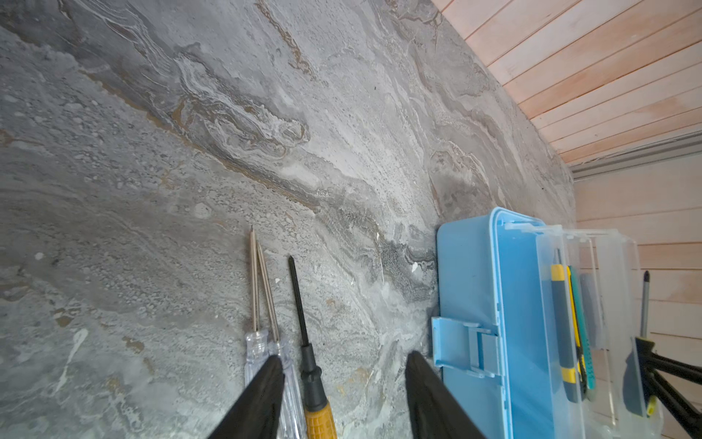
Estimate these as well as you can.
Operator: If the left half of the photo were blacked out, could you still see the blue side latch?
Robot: Yes
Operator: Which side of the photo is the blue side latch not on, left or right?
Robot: Left
